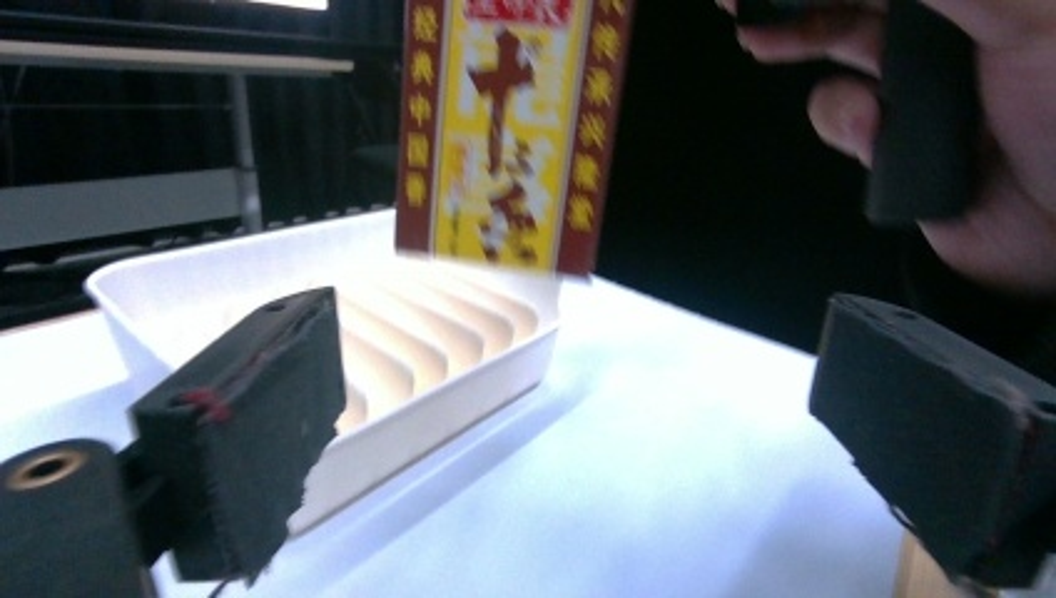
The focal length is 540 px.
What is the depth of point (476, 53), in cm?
14.1
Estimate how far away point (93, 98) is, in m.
1.544
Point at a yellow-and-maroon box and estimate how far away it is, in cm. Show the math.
Pixel: (511, 61)
Endpoints: (401, 126), (614, 137)
Span in the image = √((614 − 401)² + (137 − 126)²) = 213 px
True span ≈ 5.9 cm
Depth = focal length × true span ÷ span in the image = 540 × 5.9 ÷ 213 = 15.0 cm
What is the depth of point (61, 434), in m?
0.282
